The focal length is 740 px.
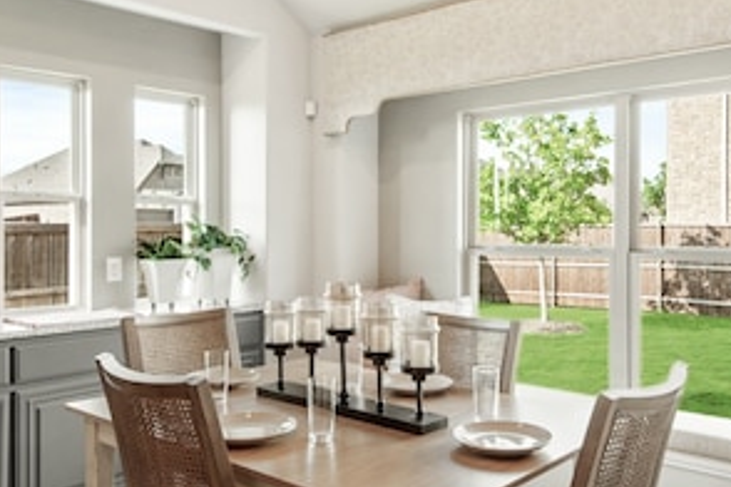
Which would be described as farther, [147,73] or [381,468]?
[147,73]

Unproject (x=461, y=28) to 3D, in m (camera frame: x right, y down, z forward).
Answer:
(0.48, -1.05, 3.63)

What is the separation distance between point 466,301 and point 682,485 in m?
1.58

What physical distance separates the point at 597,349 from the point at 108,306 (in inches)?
104

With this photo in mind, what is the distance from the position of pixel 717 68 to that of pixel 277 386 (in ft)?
7.69

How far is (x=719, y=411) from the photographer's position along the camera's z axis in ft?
12.6

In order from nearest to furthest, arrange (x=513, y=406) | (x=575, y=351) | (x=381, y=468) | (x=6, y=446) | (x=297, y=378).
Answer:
(x=381, y=468) < (x=513, y=406) < (x=297, y=378) < (x=6, y=446) < (x=575, y=351)

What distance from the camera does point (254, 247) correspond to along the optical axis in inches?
171

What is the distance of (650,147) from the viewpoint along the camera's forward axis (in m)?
3.54

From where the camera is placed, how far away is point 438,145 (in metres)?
4.38

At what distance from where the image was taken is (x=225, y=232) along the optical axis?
4464 mm

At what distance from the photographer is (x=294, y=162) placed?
4.40 metres

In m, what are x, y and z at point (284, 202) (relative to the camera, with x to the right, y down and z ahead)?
(-0.45, -0.23, 4.37)

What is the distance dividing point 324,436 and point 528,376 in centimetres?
263

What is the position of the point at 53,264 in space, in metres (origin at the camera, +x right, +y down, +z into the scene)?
(-1.60, 0.12, 4.00)

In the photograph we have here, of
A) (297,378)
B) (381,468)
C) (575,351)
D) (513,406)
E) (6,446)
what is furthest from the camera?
(575,351)

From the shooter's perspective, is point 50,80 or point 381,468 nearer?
point 381,468

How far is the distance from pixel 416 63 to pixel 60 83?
1868 mm

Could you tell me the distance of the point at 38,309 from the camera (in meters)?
3.96

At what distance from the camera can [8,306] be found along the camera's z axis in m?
3.87

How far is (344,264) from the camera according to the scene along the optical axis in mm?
4389

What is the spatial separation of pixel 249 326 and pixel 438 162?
1.44m

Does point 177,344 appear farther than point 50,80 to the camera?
No
